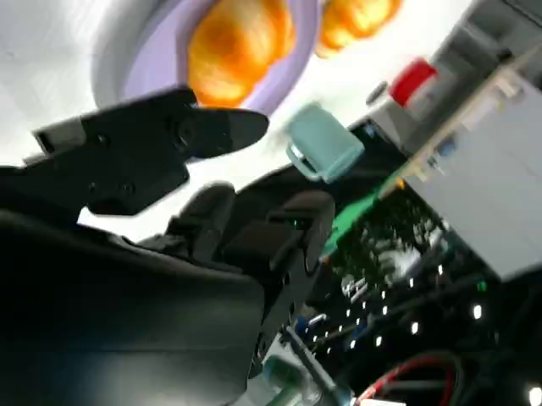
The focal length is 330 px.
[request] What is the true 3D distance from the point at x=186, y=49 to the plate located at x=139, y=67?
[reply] About 4 cm
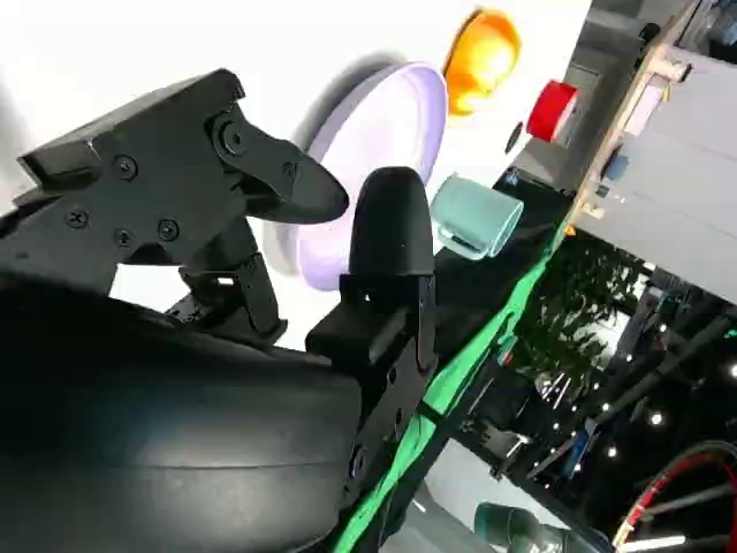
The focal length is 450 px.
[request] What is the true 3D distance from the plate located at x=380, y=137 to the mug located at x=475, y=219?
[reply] About 22 cm
